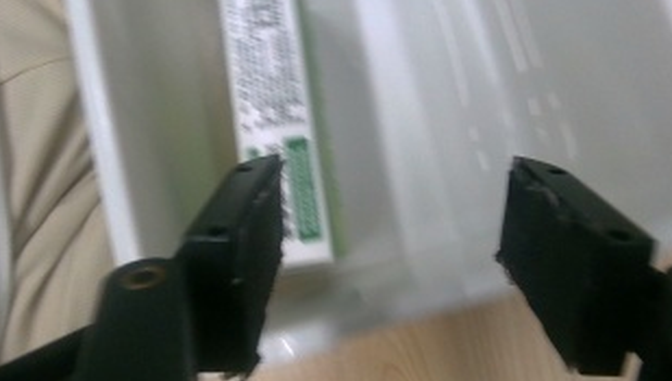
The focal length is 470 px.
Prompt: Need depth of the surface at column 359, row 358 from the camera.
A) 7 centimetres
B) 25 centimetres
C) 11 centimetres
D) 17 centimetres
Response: B) 25 centimetres

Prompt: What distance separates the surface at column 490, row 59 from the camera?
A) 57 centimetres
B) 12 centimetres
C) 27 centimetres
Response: C) 27 centimetres

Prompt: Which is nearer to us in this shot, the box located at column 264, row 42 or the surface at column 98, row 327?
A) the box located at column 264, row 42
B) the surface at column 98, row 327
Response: B) the surface at column 98, row 327

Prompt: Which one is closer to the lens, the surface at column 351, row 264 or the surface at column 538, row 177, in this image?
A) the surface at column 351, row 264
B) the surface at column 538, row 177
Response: B) the surface at column 538, row 177

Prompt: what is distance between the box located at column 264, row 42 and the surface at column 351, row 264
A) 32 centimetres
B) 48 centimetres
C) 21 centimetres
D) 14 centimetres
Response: D) 14 centimetres

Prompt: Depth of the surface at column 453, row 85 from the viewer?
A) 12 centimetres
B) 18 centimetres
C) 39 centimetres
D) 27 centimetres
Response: D) 27 centimetres

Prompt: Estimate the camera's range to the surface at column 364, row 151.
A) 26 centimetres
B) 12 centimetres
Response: A) 26 centimetres

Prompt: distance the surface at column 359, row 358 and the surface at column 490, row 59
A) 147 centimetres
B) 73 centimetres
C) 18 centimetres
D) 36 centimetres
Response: C) 18 centimetres

